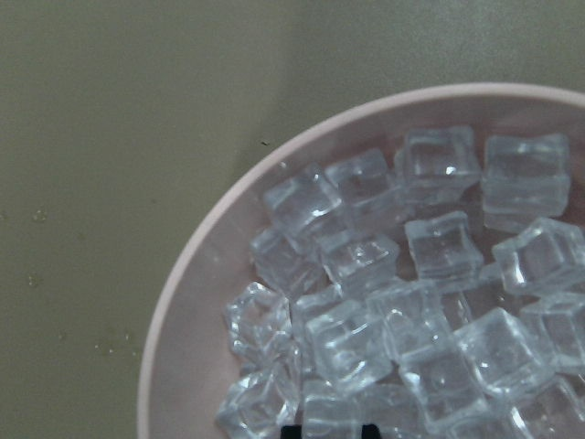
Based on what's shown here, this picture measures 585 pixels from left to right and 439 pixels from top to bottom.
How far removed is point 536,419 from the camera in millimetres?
151

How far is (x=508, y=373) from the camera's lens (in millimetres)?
148

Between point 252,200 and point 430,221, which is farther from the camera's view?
point 430,221

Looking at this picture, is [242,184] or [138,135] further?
[138,135]

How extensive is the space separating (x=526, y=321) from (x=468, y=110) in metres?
0.081

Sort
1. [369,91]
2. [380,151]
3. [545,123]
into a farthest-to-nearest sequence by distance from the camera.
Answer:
[369,91]
[380,151]
[545,123]

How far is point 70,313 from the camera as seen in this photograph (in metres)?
0.242

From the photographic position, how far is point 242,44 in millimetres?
227

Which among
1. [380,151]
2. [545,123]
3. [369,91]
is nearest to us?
[545,123]

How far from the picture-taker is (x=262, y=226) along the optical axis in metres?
0.151

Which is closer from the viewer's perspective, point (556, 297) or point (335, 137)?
point (335, 137)

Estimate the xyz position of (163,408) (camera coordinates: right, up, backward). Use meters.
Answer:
(-0.042, -0.062, -0.137)

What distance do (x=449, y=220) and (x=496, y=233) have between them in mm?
18

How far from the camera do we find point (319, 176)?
14.5 centimetres

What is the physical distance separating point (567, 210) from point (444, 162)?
50mm

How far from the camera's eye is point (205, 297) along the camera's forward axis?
0.149m

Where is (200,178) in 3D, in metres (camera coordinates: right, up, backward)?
(-0.051, 0.021, -0.231)

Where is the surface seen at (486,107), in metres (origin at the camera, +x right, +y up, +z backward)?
(0.056, 0.032, -0.123)

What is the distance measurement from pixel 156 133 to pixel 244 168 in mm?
54

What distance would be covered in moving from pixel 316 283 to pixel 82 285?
150 millimetres

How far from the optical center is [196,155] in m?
0.231

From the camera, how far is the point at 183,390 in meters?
0.147

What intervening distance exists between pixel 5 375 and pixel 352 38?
27.5 cm
